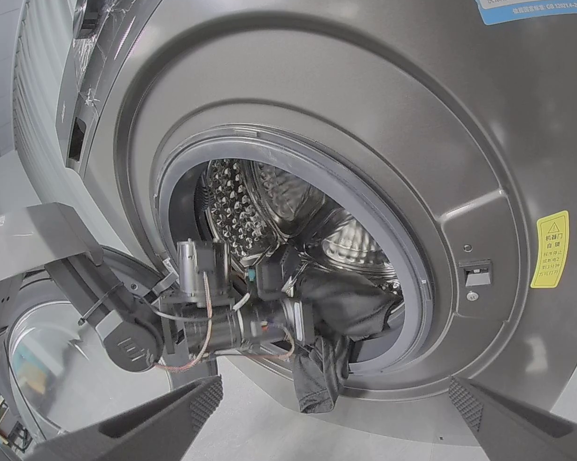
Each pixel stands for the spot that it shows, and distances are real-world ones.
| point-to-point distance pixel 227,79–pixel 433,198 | 5.9 inches. |
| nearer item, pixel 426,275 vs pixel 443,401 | Pixel 426,275. |
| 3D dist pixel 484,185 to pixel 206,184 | 11.9 inches. |
